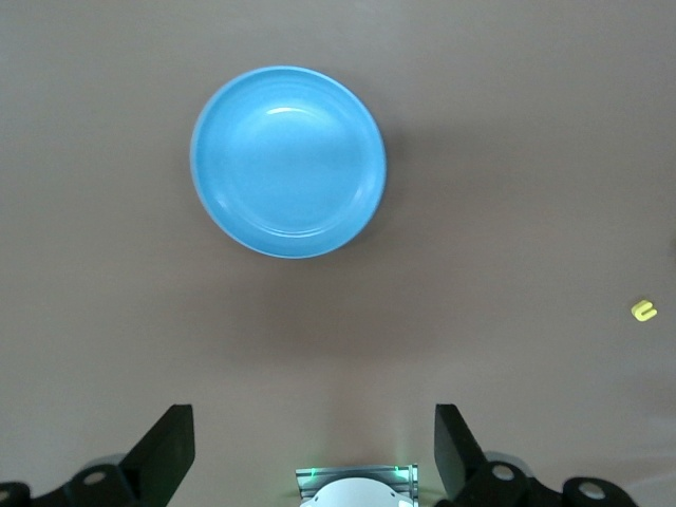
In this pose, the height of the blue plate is 2.2 cm.
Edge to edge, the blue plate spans 19.7 cm.
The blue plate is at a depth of 43.8 cm.
